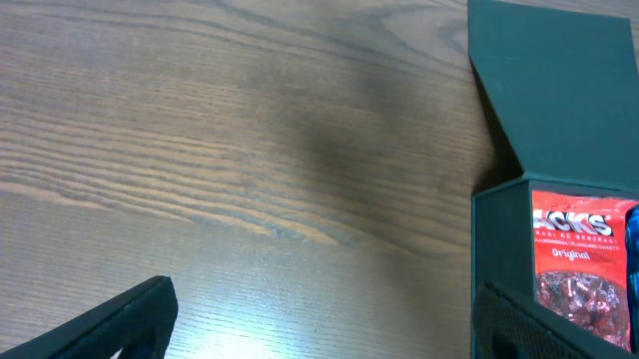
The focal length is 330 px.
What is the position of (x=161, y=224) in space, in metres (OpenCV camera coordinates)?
(-0.149, 0.041, 0.299)

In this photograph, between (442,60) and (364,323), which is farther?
(442,60)

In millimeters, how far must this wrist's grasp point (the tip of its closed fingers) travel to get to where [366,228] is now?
220

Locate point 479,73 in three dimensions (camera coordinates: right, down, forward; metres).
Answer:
(0.167, -0.114, 0.342)

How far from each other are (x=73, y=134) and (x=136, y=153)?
0.065 meters

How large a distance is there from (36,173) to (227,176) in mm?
178

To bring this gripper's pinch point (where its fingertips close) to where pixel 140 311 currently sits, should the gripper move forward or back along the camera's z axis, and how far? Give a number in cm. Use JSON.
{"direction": "back", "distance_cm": 1.7}

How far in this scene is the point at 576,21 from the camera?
0.385 metres

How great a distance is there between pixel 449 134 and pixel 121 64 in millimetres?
351

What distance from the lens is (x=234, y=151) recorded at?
12.60 inches

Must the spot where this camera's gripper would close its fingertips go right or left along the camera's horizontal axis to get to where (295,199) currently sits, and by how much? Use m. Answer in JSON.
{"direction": "left", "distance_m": 0.025}

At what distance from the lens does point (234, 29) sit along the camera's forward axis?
0.353 metres

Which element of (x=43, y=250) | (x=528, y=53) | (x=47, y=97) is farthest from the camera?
(x=528, y=53)

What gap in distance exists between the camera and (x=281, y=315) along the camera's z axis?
28.8cm

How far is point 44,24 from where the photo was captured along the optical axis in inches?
13.34

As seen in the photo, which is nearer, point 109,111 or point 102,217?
point 102,217

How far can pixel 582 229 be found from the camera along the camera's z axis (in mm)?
293

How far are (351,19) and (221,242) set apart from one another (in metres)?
0.280

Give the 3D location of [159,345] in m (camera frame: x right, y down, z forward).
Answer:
(-0.044, 0.045, 0.087)

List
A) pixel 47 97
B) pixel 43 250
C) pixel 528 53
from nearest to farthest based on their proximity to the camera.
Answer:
pixel 43 250, pixel 47 97, pixel 528 53

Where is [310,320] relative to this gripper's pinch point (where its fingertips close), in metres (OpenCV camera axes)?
(-0.010, 0.092, 0.193)

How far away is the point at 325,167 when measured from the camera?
0.323 m

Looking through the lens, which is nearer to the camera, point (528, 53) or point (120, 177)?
point (120, 177)

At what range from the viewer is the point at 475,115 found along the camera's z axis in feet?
1.141

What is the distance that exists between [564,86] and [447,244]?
211 millimetres

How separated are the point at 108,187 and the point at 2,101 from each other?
0.142 metres

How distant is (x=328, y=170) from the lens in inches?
12.68
